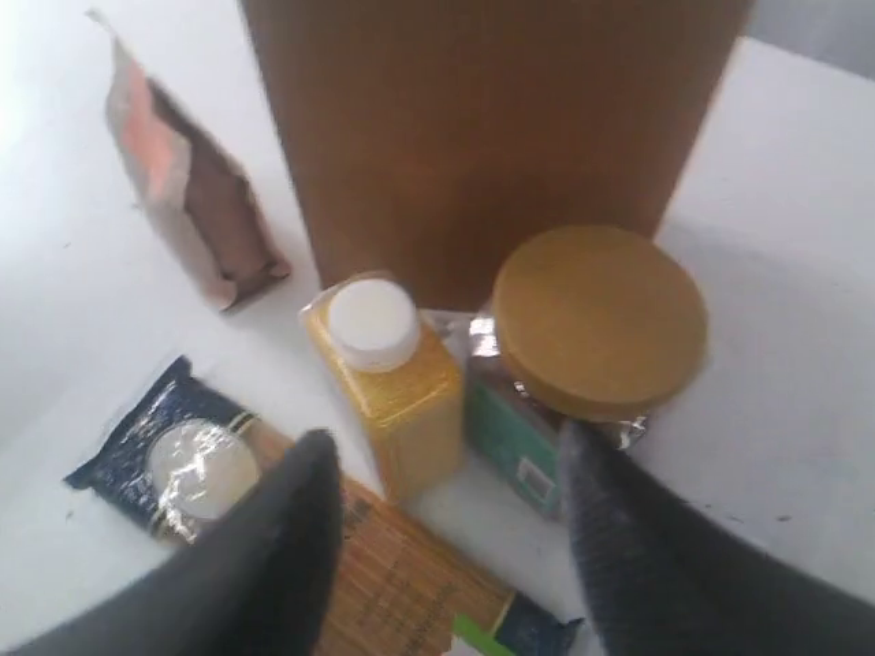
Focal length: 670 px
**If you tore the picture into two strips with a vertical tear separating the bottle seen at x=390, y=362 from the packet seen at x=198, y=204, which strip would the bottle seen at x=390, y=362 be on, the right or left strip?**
right

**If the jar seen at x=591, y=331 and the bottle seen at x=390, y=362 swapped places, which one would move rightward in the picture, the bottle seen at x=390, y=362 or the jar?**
the bottle

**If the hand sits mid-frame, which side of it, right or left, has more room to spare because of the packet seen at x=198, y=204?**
right

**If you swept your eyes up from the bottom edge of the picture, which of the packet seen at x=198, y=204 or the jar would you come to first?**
the jar

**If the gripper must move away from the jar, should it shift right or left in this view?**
left

